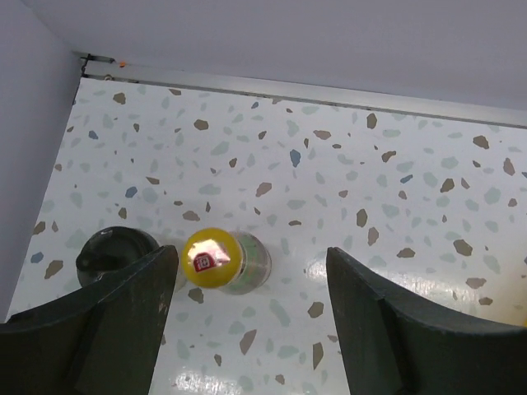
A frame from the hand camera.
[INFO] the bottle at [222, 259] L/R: Left
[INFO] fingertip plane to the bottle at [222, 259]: 1.0 cm
